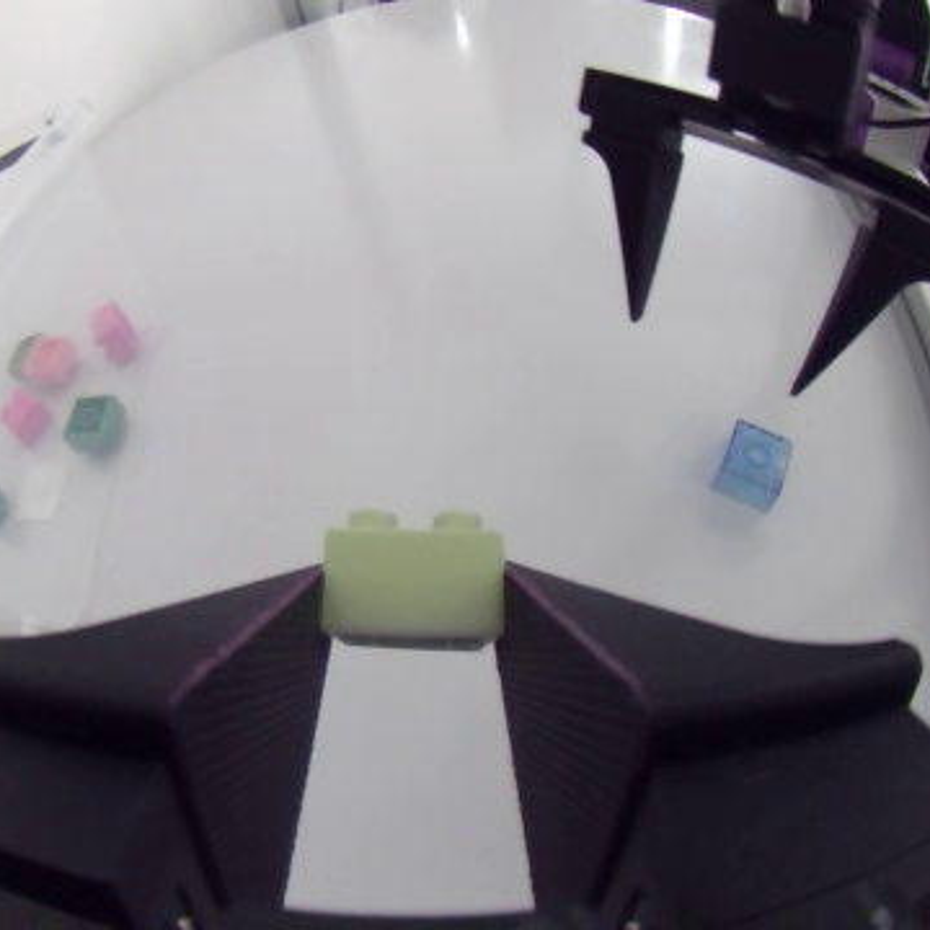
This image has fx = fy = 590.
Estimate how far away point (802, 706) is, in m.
0.036
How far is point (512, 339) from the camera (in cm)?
32.7
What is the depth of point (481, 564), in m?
0.100
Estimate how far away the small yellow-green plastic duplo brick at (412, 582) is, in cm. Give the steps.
Actual span ≈ 1.9 cm
Edges: (412, 530), (412, 639)
Apparent span = 639 − 530 = 109 px
Distance = focal length × actual span ÷ apparent span = 590 × 1.9 ÷ 109 = 10.3 cm
